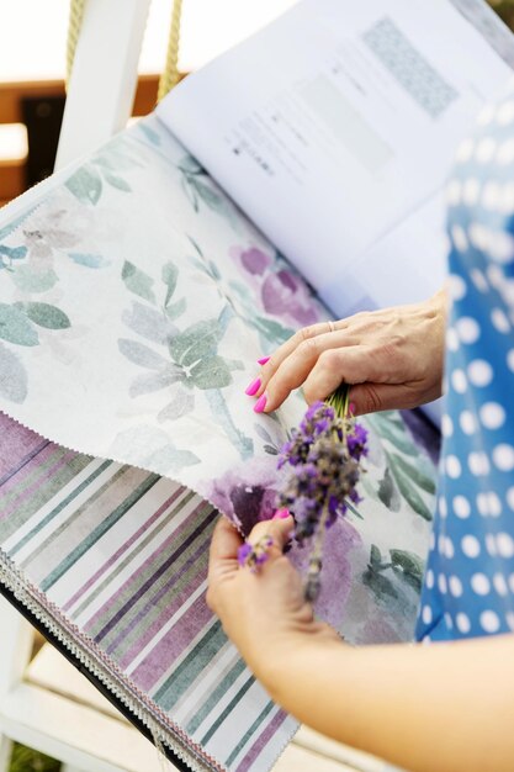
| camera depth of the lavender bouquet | 111.3cm |
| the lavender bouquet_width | 6.2cm |
